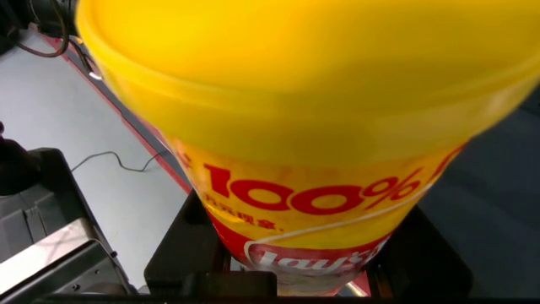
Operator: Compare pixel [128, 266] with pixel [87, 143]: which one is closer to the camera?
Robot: pixel [128, 266]
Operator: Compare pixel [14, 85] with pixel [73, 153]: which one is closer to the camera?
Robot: pixel [73, 153]
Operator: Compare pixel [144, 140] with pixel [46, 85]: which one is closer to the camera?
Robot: pixel [144, 140]
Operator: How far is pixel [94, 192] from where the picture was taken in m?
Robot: 1.5
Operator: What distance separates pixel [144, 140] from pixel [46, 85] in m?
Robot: 1.1
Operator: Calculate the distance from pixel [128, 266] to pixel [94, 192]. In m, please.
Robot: 0.5
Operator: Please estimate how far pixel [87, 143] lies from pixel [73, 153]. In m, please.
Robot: 0.1
